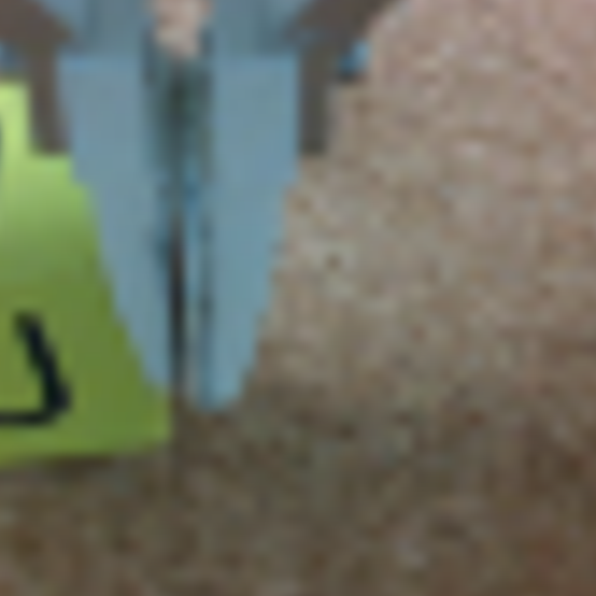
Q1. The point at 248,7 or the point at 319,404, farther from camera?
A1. point at 319,404

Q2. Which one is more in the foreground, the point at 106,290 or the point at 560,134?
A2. point at 106,290

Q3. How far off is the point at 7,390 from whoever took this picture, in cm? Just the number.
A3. 18.6

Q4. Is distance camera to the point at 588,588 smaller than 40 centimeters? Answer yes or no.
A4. Yes.

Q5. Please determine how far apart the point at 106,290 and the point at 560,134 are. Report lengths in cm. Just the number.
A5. 10.0

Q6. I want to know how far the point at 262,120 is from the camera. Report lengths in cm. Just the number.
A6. 14.4

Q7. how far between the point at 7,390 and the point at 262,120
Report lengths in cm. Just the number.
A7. 6.1

